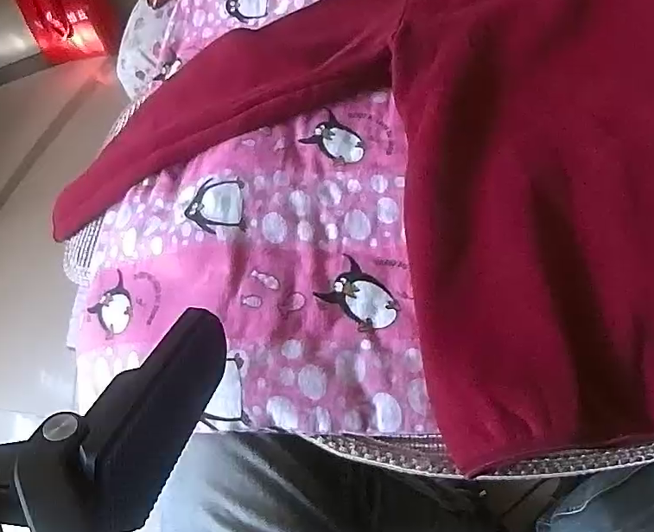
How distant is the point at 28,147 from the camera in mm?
1478

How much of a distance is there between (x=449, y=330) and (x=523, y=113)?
19.7cm

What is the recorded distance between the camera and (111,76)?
1538mm

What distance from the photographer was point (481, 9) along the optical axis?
432 mm

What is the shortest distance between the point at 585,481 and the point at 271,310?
18.30 inches

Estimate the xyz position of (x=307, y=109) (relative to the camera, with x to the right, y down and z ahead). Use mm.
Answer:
(-19, -130, 435)

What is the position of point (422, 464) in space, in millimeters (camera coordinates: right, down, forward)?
(51, 120, 302)

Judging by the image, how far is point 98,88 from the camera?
60.21 inches

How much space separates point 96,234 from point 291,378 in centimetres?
26.8

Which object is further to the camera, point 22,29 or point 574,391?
point 22,29

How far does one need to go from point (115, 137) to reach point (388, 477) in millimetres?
423

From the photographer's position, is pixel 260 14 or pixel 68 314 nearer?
pixel 260 14

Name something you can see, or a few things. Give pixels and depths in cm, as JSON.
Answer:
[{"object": "pink penguin quilt", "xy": [296, 214], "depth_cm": 39.2}]

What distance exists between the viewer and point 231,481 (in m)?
0.322

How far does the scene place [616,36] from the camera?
39.9 centimetres

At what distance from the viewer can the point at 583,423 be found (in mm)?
261

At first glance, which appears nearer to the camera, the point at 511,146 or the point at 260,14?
the point at 511,146

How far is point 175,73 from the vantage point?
1.596 ft
